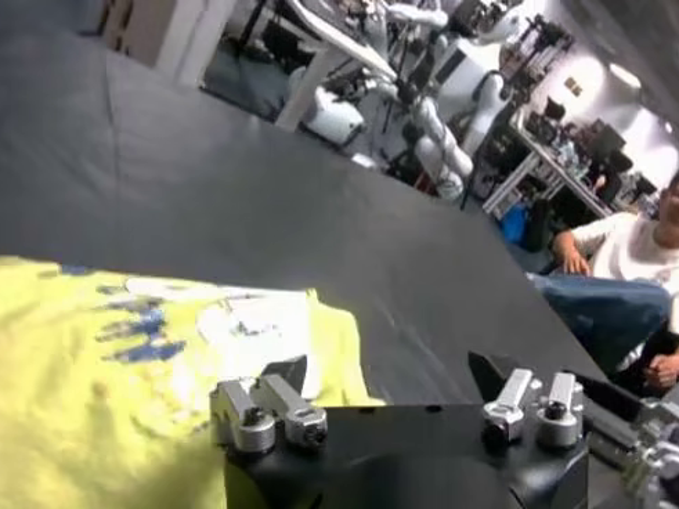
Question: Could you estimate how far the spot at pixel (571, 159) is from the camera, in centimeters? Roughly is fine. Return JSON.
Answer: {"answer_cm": 402}

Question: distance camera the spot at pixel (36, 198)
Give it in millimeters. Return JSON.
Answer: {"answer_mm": 298}

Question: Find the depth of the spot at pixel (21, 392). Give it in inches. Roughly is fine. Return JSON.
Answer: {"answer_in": 7}

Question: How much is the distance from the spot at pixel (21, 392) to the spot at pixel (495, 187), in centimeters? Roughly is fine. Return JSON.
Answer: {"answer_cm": 460}

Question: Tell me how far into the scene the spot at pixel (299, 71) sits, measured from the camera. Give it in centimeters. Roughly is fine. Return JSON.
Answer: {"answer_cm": 306}

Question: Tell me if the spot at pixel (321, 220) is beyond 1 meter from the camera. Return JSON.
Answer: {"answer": false}

